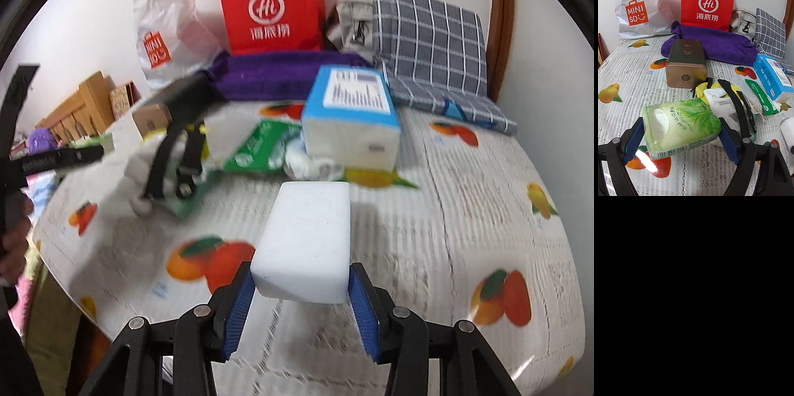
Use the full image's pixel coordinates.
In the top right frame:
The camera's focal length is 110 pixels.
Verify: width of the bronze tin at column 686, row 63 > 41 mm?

yes

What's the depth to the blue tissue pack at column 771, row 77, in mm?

The z-distance from the camera to the blue tissue pack at column 771, row 77 is 214 mm.

